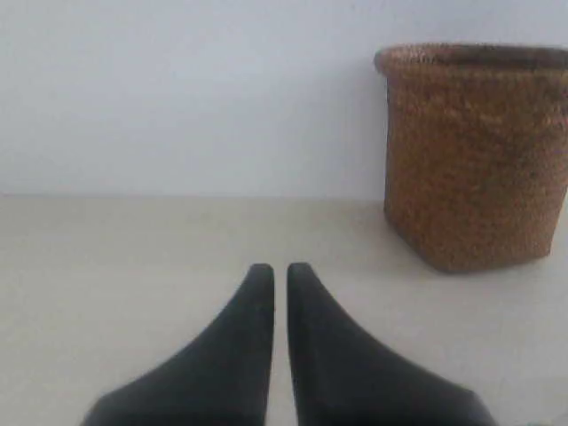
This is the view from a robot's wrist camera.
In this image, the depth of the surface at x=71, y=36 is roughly 605 millimetres.
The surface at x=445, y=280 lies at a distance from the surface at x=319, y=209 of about 222 millimetres.
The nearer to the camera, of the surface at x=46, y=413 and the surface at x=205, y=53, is the surface at x=46, y=413.
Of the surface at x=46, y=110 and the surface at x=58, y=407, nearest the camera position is the surface at x=58, y=407.
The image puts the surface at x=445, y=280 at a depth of 506 millimetres.
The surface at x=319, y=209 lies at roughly 670 millimetres from the camera.
